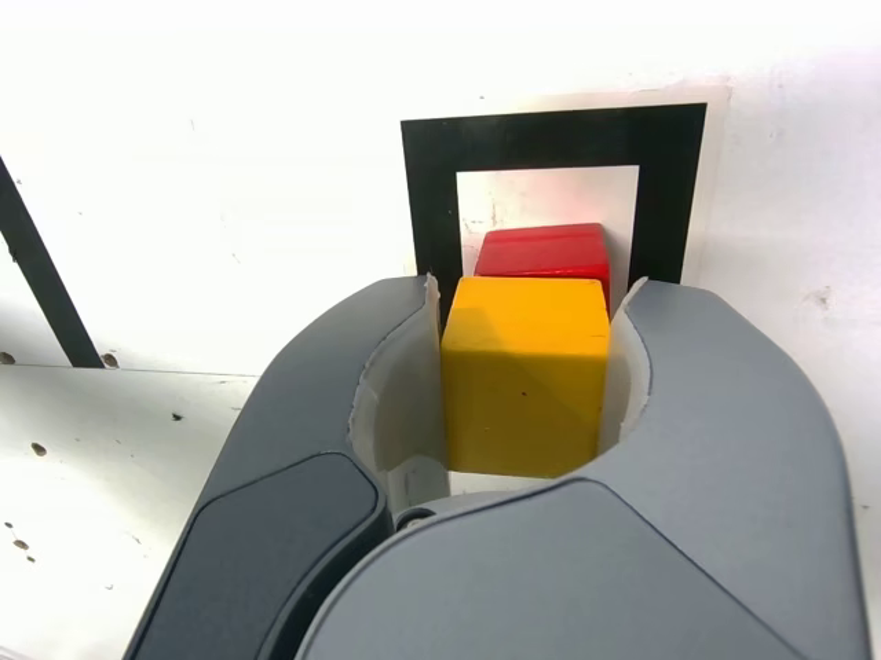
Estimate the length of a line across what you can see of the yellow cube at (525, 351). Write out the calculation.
Physical size ≈ 5.2 cm
Opposite edges: (525, 278), (525, 475)
Size in pixels = 475 − 278 = 197 px
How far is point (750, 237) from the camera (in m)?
0.18
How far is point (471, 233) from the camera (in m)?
0.20
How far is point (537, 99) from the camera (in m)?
0.17
